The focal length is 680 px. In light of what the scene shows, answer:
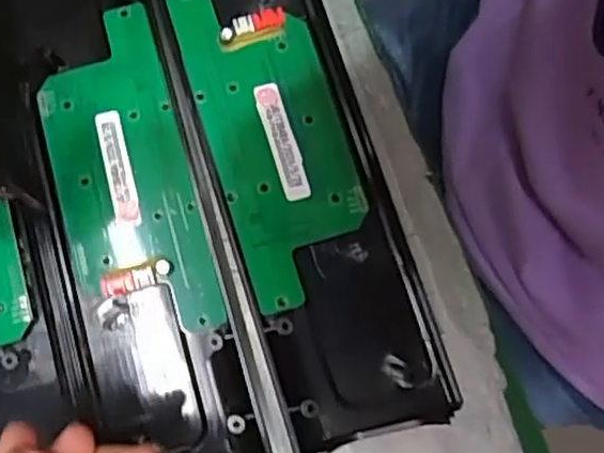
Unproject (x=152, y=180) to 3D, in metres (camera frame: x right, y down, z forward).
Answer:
(-0.061, -0.019, 0.273)

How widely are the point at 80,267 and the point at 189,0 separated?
4.75 inches

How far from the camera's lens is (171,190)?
10.76 inches

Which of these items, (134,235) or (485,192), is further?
(485,192)

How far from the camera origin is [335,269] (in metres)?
0.29

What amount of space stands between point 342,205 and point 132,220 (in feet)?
0.28

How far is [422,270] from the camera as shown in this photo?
0.977 ft

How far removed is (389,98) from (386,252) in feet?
0.22

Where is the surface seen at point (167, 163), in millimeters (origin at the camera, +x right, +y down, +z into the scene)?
(-55, -26, 275)

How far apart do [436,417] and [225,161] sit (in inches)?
4.89

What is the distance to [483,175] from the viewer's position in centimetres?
43.3

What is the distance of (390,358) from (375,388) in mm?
13

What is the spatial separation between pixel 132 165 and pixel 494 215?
241 millimetres

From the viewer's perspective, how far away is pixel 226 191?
272 mm

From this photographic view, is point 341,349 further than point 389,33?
No

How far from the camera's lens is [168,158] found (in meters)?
0.28

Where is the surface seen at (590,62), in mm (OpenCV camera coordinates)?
(114, -67, 293)

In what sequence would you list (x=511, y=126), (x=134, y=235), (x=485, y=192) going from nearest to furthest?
(x=134, y=235), (x=511, y=126), (x=485, y=192)

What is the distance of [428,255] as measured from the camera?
30.0 cm

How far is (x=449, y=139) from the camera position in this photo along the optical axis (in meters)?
0.46

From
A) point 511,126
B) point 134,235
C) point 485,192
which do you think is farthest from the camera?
point 485,192

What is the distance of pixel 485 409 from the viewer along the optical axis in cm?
29.1

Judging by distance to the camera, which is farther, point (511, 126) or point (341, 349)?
point (511, 126)
